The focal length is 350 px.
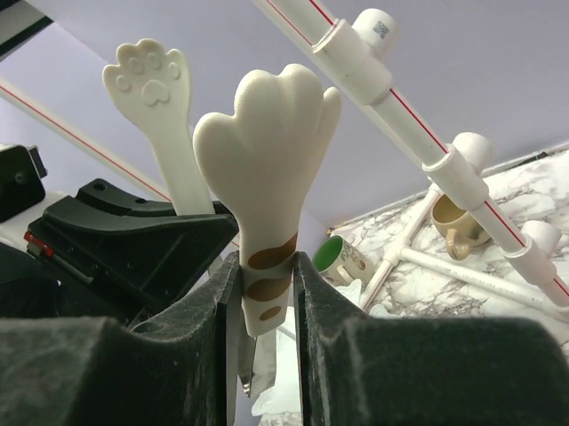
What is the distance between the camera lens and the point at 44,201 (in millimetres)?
243

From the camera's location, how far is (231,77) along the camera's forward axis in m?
0.798

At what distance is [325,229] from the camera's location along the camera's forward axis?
1156 millimetres

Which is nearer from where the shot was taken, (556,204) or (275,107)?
(275,107)

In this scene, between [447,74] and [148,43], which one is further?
[447,74]

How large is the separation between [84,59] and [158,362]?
1.035m

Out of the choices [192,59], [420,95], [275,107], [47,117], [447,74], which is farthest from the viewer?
[192,59]

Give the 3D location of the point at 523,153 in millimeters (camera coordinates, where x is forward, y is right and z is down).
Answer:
(682, 467, -124)

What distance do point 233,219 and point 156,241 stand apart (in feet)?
0.174

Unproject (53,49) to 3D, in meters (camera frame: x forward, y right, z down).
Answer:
(0.827, -0.561, -0.401)

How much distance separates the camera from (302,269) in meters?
0.120

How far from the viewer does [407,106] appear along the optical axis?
29.0cm

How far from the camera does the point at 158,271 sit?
0.223 meters

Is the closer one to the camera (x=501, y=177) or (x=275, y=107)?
(x=275, y=107)

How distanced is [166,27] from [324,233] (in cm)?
72.6

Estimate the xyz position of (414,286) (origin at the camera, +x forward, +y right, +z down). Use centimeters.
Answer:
(69.6, 25.5, 14.2)

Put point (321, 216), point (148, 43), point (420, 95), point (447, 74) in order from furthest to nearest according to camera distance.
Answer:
point (321, 216) → point (420, 95) → point (447, 74) → point (148, 43)

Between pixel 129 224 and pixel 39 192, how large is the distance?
0.275ft

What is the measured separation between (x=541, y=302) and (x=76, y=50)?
1.089 metres

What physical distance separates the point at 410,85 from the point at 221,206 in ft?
1.888

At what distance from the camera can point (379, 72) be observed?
27.1 cm

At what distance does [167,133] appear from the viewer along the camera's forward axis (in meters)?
0.190

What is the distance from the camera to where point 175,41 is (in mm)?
773
